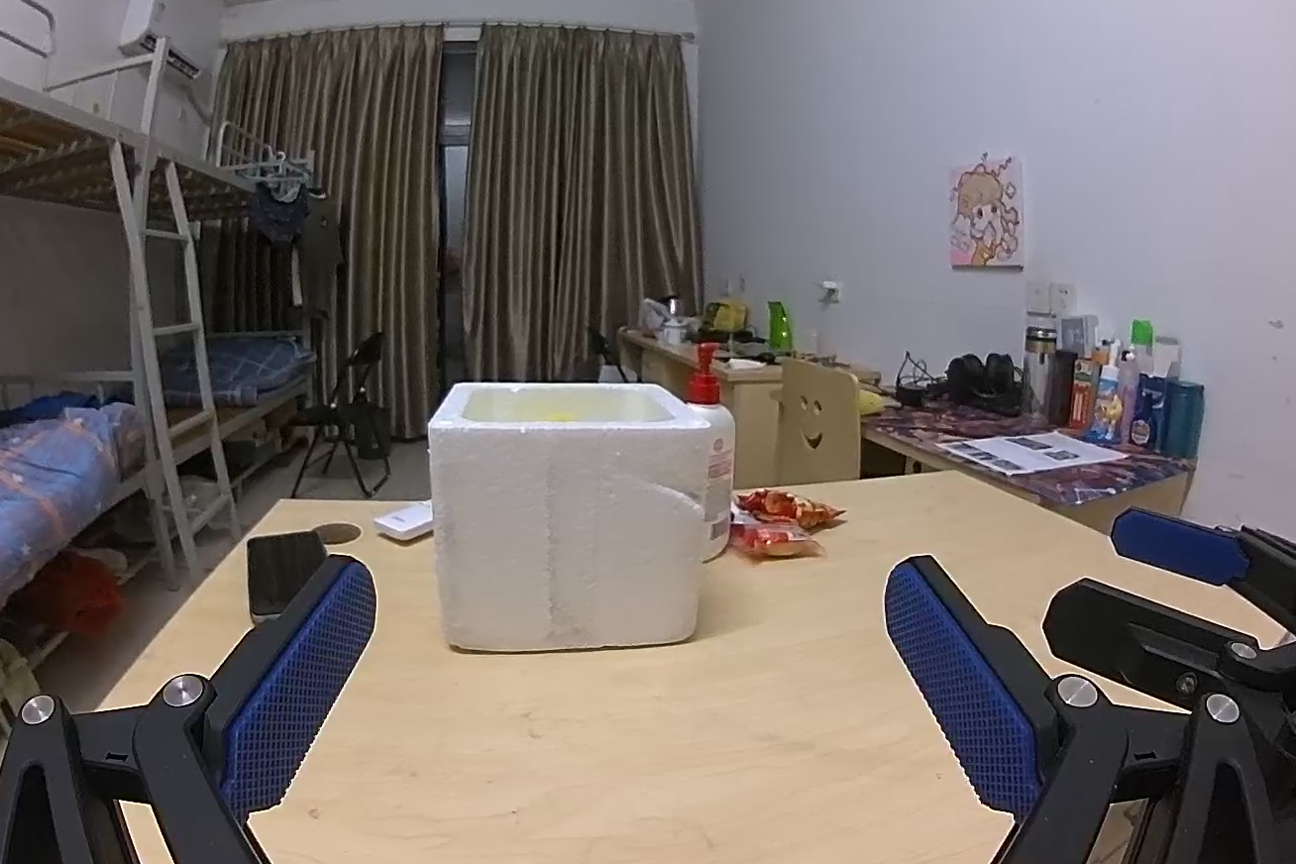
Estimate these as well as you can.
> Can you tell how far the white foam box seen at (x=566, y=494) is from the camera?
37 centimetres
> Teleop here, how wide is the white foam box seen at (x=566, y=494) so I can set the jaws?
17 centimetres
